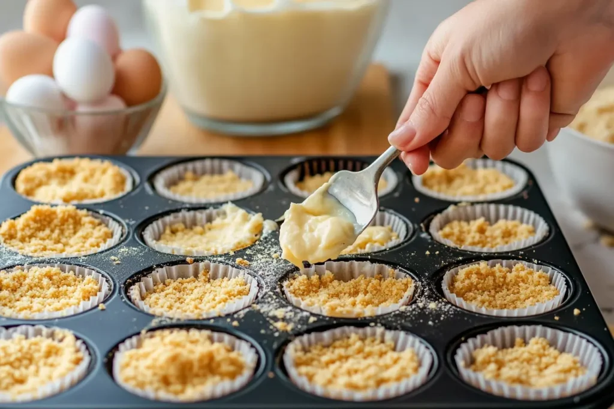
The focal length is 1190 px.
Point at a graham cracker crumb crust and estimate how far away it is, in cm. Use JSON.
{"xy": [180, 363], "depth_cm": 57.1}
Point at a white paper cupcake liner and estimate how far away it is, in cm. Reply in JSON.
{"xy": [362, 332], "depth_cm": 61.1}
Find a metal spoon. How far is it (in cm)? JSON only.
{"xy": [361, 188], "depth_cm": 67.7}
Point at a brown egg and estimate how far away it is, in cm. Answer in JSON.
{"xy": [137, 76], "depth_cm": 85.3}
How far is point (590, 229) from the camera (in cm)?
81.4
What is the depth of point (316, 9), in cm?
83.5
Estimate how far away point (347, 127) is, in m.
0.942
